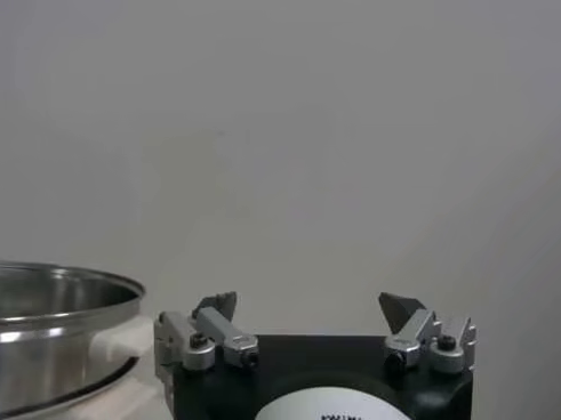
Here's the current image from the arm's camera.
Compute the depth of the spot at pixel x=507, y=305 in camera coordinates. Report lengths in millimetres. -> Depth: 558 millimetres.
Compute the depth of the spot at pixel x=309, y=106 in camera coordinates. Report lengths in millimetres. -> Depth: 632 millimetres.
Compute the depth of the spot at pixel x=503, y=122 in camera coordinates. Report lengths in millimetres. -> Depth: 569 millimetres.
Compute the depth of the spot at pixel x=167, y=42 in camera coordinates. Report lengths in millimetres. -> Depth: 687 millimetres.
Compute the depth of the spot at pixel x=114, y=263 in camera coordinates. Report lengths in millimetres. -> Depth: 676 millimetres.
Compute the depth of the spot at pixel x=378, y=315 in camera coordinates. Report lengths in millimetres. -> Depth: 591 millimetres.
